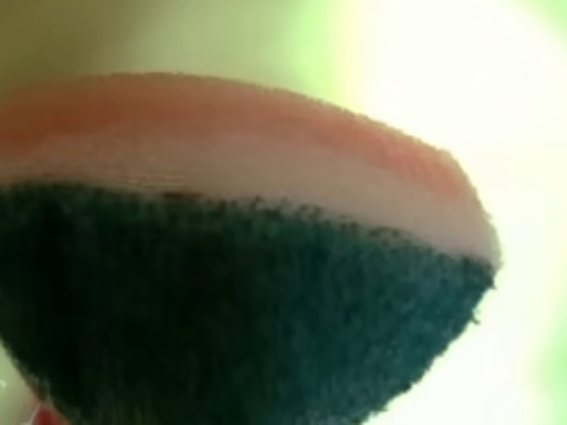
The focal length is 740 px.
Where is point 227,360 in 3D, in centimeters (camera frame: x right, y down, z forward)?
(-0.5, 1.3, 6.6)

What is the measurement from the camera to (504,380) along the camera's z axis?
0.148 meters

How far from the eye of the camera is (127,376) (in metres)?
0.067

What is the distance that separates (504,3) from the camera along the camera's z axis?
0.119 m

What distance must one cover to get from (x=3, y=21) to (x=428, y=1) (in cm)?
6.2

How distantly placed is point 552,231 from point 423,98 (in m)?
0.038

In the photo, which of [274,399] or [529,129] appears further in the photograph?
[529,129]

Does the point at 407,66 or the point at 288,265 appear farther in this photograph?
the point at 407,66

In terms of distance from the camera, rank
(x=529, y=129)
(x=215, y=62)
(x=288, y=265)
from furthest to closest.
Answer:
(x=529, y=129) → (x=215, y=62) → (x=288, y=265)

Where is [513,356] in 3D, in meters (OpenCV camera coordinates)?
(0.044, 0.028, 0.147)

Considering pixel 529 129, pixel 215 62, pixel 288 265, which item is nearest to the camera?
pixel 288 265

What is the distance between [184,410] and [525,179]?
0.087 meters

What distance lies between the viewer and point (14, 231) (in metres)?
0.065

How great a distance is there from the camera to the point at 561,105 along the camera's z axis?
5.15 inches

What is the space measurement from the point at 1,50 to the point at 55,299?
46 mm

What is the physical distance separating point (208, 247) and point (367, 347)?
0.018 metres

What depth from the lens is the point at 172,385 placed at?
67 mm

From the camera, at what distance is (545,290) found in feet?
0.473

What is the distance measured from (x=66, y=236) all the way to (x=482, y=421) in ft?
0.365

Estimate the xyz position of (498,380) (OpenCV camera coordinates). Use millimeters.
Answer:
(41, 33, 148)

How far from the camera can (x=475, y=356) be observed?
143 millimetres

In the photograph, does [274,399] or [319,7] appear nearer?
[274,399]

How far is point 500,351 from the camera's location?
0.477 ft
